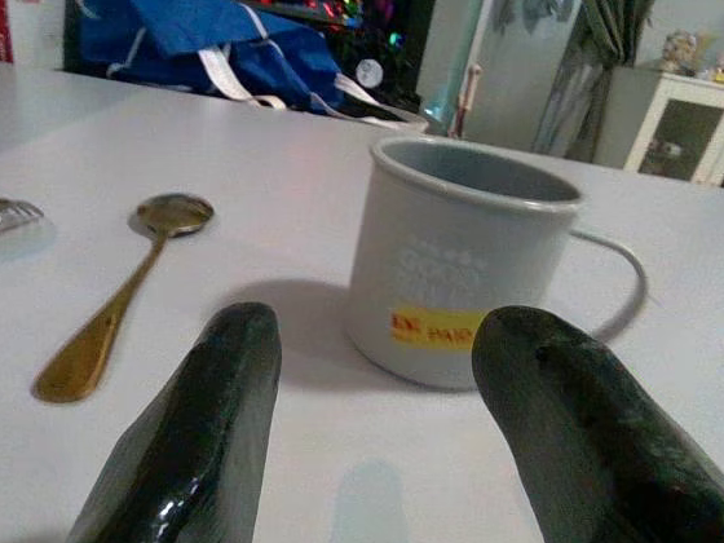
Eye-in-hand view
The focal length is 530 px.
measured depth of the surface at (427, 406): 7.5 in
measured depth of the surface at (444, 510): 5.9 in
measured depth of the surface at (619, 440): 2.5 in
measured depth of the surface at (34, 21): 26.5 in
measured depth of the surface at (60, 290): 8.3 in
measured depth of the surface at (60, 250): 9.5 in
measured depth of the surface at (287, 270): 10.5 in
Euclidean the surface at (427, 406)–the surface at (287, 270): 4.3 in
